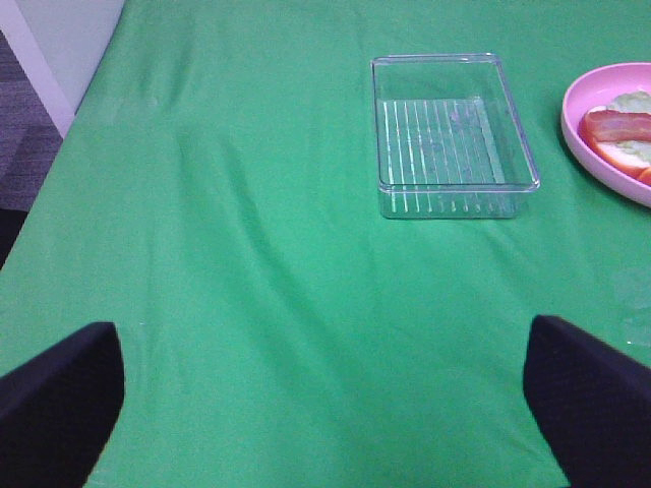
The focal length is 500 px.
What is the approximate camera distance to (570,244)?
1.428ft

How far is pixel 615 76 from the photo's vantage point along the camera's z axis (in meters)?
0.546

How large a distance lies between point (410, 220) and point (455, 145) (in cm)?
11.1

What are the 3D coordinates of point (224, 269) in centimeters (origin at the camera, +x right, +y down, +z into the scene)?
(-8.4, 4.1, 42.5)

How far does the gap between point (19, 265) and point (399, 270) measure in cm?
32.3

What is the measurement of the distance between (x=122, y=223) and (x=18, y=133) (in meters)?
1.427

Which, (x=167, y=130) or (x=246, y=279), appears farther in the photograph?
(x=167, y=130)

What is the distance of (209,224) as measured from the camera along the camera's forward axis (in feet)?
1.497

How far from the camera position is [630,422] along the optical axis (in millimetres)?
85

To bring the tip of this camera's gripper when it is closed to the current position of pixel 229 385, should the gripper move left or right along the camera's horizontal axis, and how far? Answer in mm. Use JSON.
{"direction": "left", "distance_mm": 68}

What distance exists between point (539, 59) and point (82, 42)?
533 mm

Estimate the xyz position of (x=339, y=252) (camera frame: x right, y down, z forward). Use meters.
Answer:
(0.014, 0.027, 0.435)

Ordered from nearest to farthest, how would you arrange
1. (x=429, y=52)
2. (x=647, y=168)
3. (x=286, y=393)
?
(x=286, y=393) → (x=647, y=168) → (x=429, y=52)

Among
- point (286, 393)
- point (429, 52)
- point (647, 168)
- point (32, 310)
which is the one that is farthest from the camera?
point (429, 52)

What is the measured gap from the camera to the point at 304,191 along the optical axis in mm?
481

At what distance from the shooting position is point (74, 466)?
0.325 feet

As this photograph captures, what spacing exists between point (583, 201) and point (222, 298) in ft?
1.101

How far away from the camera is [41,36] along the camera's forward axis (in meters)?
0.484

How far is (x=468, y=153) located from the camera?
50.8cm

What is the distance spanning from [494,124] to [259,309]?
31.2cm

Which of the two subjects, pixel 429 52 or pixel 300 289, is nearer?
pixel 300 289

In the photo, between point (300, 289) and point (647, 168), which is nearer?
point (300, 289)

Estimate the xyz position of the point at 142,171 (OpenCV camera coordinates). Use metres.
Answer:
(-0.180, -0.050, 0.501)

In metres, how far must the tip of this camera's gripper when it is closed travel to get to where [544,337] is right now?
0.050

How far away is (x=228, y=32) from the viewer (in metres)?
0.661

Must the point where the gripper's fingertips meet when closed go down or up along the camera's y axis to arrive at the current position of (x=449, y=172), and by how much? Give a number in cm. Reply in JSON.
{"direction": "up", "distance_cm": 8.0}

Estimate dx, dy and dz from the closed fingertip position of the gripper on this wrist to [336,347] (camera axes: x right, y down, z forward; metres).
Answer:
(0.010, 0.063, 0.259)
